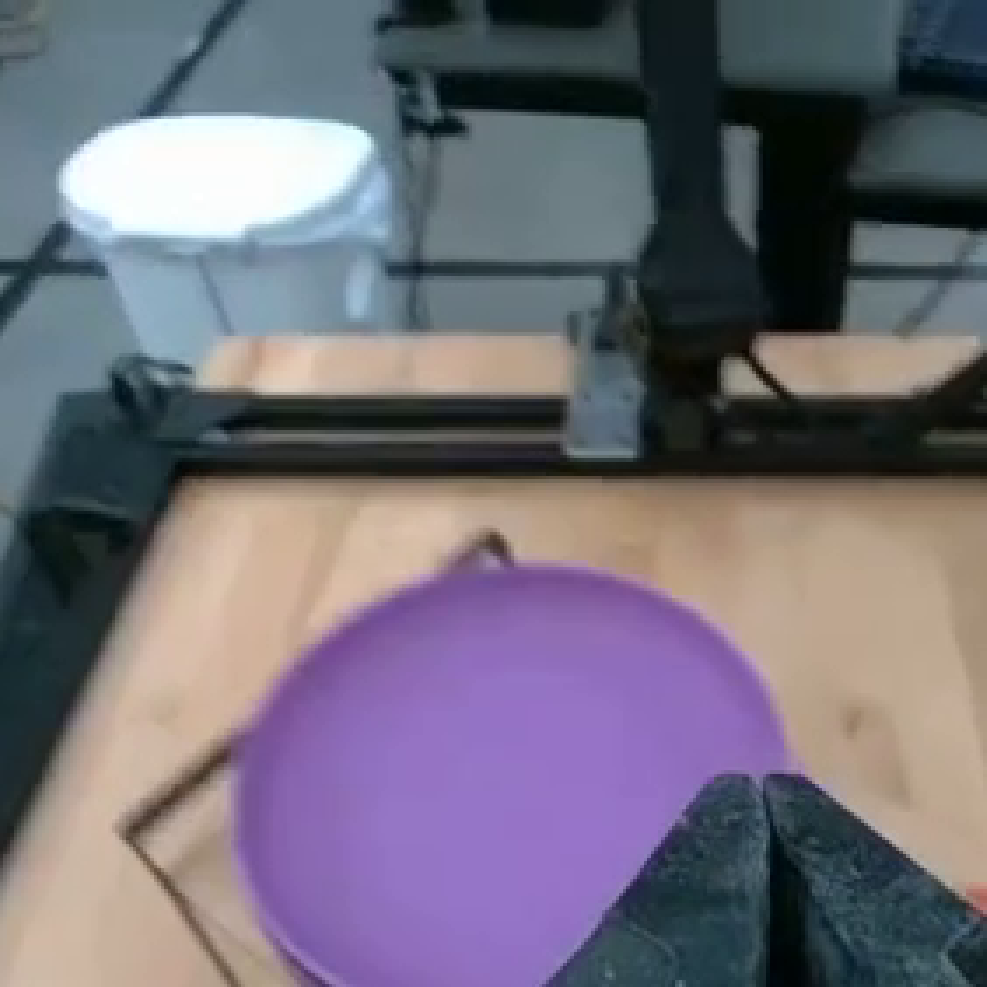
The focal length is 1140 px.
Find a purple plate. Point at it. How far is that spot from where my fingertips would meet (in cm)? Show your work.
Where the fingertips would meet: at (772, 838), depth ≈ 11.0 cm
Purple plate: at (484, 747), depth ≈ 44.0 cm
Ahead = object depth - fingertip depth = 44.0 - 11.0 = 33.0 cm
Right of the fingertips ≈ -8.1 cm
Down from the fingertips ≈ 2.2 cm
Total distance = √(ahead² + right² + down²) = √(33.0² + (-8.1)² + 2.2²) = 34.1 cm
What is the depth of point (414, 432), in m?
0.867
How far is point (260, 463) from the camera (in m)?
0.833
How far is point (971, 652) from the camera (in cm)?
71.2
